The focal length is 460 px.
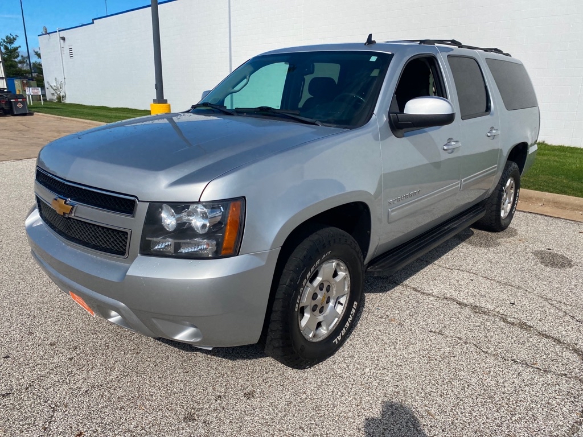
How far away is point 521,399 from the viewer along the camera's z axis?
258 cm

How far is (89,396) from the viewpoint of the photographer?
2.53 m

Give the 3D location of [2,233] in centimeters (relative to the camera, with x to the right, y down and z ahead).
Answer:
(-318, 17, 510)

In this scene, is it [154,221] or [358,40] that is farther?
[358,40]

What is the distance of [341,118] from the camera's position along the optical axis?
312 centimetres

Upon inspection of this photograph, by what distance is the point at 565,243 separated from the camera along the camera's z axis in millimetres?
5129

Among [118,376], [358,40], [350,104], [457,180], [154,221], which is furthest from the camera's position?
[358,40]

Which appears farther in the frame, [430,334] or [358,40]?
[358,40]

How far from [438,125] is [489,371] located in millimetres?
1634

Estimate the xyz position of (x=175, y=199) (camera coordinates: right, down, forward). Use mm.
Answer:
(-545, -90, 2180)

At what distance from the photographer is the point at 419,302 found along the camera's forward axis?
12.1 ft

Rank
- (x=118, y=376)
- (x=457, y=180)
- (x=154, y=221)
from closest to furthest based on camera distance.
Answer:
(x=154, y=221)
(x=118, y=376)
(x=457, y=180)

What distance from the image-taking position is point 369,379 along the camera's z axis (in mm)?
2729

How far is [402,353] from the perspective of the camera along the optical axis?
2996 mm

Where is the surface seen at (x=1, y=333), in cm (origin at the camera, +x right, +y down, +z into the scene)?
(-196, 78, 313)

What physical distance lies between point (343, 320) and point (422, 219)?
1153mm

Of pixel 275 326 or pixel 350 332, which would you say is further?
pixel 350 332

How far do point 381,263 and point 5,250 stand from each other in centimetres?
373

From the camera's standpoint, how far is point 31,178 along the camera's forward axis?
789cm

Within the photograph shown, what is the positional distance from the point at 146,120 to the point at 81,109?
25.2 meters

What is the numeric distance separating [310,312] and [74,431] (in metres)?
1.35

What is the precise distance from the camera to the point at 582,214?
6145 mm

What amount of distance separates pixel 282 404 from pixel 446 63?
9.98ft
